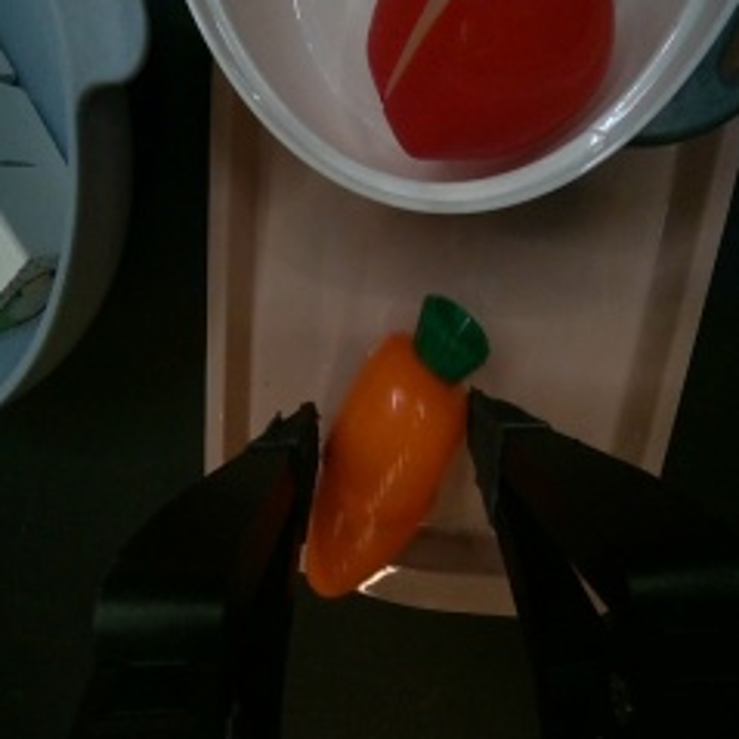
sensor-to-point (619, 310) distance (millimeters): 166
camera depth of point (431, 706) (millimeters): 214
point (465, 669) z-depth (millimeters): 208
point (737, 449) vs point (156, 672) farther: point (737, 449)
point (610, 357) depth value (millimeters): 170
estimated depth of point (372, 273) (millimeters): 172
